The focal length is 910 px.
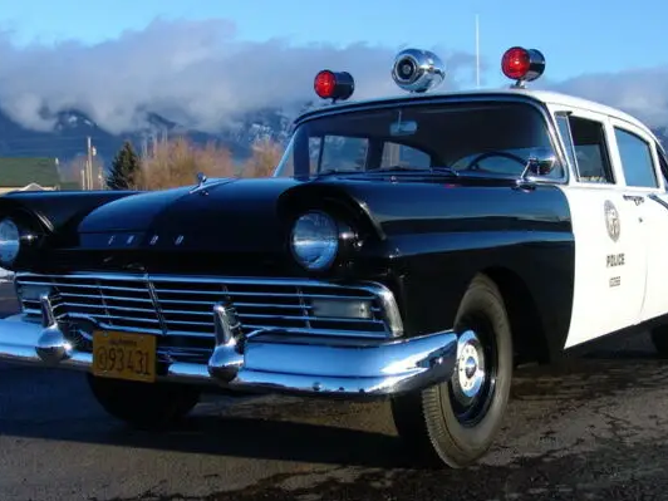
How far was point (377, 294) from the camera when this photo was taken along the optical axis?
332cm

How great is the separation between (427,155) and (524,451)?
65.2 inches

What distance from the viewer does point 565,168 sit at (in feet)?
15.5

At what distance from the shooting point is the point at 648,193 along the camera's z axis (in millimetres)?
5730

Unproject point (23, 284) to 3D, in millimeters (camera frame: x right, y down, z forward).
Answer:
(-1452, 158, 4289)

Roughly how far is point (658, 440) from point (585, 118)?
189 cm

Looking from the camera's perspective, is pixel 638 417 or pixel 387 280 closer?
pixel 387 280

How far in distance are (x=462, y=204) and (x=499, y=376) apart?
86cm

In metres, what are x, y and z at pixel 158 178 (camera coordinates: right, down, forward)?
(-9.88, -4.04, 51.56)

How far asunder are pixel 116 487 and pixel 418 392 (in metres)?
1.36

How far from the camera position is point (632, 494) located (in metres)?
3.58

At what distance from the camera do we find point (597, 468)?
3.94 metres

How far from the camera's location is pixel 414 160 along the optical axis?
4952mm

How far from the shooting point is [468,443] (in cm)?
388

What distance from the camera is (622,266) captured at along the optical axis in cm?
506

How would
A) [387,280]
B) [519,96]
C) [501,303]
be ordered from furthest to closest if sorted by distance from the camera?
[519,96] → [501,303] → [387,280]

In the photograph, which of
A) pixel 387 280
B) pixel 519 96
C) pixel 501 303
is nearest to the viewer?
pixel 387 280

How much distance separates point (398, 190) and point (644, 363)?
3748mm

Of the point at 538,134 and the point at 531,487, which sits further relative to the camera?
the point at 538,134

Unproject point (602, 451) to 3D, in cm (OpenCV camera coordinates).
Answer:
(125, 94, 422)

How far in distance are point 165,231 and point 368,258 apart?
97 centimetres

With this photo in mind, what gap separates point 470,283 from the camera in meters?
3.75

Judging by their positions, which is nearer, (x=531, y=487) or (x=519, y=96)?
(x=531, y=487)
